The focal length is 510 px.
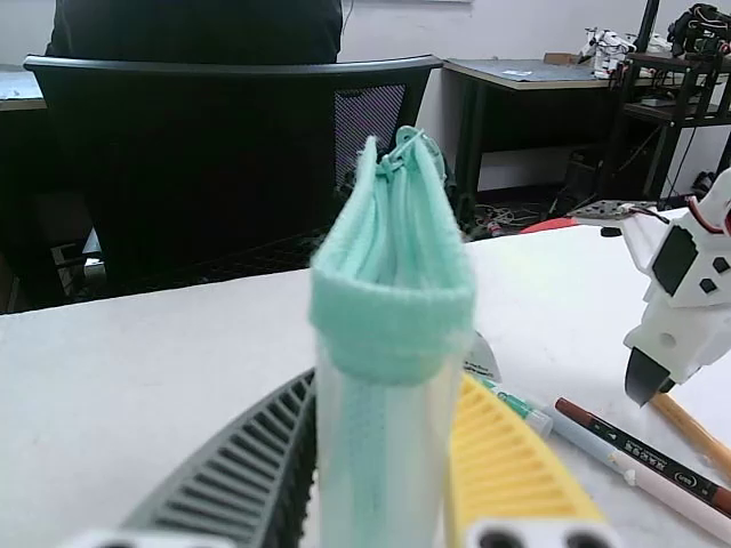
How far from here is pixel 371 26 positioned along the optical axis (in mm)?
2001

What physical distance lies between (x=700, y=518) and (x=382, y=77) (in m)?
0.57

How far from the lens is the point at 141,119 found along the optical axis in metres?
0.57

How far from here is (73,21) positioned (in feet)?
1.97

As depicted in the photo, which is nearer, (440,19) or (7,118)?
(7,118)

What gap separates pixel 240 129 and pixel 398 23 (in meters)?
1.65

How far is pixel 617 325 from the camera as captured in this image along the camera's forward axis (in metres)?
0.47

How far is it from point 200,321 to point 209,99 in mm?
266

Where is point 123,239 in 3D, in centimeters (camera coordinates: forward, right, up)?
(67.3, -31.5, 5.0)

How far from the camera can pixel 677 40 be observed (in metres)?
1.71

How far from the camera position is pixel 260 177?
0.68 meters

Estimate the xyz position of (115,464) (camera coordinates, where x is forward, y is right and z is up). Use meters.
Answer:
(0.330, -0.160, -0.119)

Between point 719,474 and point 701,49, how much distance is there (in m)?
1.80

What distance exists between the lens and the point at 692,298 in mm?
286

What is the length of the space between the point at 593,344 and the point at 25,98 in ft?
3.90

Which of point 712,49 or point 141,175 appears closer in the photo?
point 141,175

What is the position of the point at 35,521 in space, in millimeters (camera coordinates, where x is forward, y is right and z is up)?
(299, -192, -142)

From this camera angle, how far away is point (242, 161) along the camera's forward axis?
0.65 m

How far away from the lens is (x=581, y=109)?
7.786 ft

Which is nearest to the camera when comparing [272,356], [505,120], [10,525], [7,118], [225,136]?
[10,525]

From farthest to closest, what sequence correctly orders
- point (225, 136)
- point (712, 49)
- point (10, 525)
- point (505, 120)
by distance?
point (505, 120), point (712, 49), point (225, 136), point (10, 525)

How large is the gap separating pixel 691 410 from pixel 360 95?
506 mm

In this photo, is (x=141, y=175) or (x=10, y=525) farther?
(x=141, y=175)
